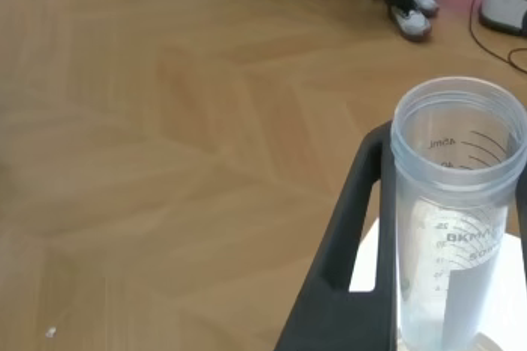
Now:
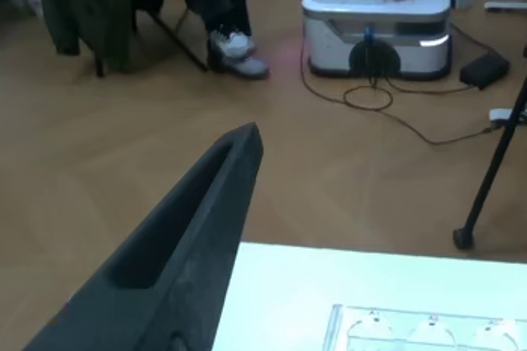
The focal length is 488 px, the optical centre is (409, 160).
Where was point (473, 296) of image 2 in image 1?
out of view
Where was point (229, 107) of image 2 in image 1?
[392, 40]
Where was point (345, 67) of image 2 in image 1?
[517, 24]
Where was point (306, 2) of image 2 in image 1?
out of view
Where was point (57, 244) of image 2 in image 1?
[221, 136]
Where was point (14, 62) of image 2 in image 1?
out of view
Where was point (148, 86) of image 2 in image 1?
[320, 2]
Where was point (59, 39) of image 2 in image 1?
out of view
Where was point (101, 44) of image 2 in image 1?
out of view
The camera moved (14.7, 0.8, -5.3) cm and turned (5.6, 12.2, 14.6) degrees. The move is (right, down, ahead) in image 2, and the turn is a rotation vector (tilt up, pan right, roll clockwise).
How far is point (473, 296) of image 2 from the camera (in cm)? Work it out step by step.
Match in image 1: out of view, so can't triangulate
Depth by eye: about 38.5 cm
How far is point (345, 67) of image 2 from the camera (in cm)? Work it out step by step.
Match in image 1: (517, 24)
Lens distortion: small
Without the rotation = (517, 24) rotated by (-5.6, -12.2, -14.6) degrees = (381, 67)
Disparity in x = 381 - 345 = 36 px
Pixels from centre = 381 - 409 = -28 px
Depth = (focal length * move right - pixels from centre * move ahead) / disparity = (488 * 14.7 - (-28) * (-5.3)) / 36 = (7173.6 - 148.4) / 36 = 7025.2 / 36 = 195.1 cm
